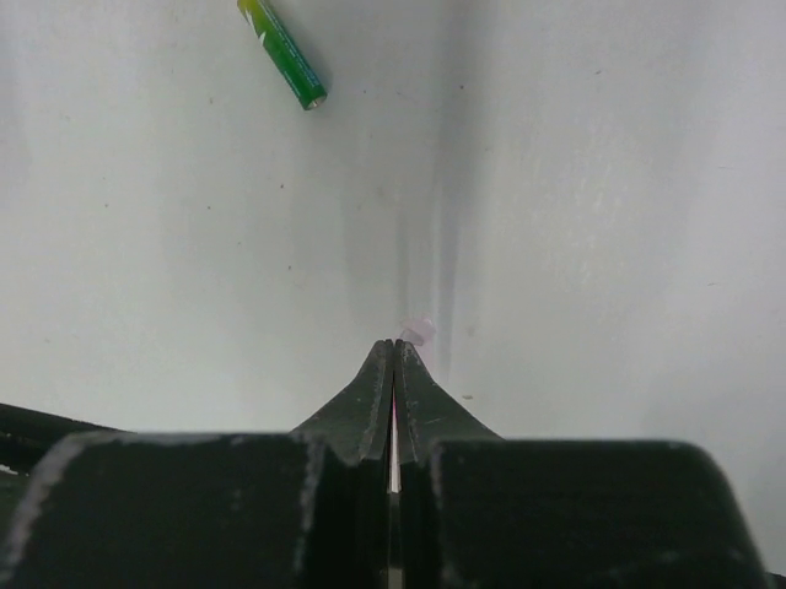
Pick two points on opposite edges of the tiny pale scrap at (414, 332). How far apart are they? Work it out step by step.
Actual size ≈ 1.4 cm
Endpoints: (402, 332), (435, 332)
Size in pixels = 435 - 402 = 33 px
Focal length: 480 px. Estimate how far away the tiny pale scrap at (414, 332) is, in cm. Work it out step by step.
Distance = focal length × actual size / size in pixels = 480 × 1.4 / 33 = 20.4 cm
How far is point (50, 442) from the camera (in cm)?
26.5
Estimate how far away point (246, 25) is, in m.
0.176
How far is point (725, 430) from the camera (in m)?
0.183
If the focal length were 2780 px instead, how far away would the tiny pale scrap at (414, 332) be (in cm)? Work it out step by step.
Distance = focal length × actual size / size in pixels = 2780 × 1.4 / 33 = 117.9 cm
